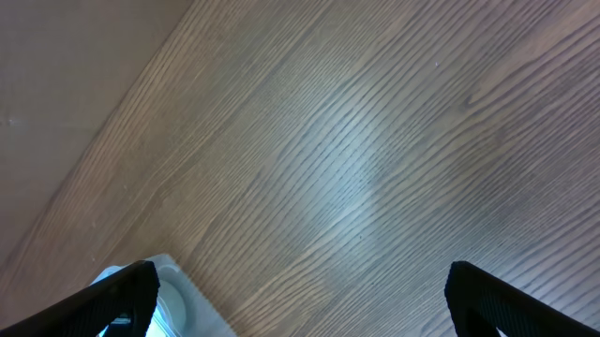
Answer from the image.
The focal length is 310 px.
Q: If you want to line up with the container @ column 192, row 304, is it a left or a right move?
A: left
Q: would 100 millimetres of forward travel leave the gripper short of the container @ column 192, row 304
Yes or no?
A: yes
Q: Vertical offset of the container @ column 192, row 304 w.r.t. gripper axis, end-effector frame.
A: down 317 millimetres
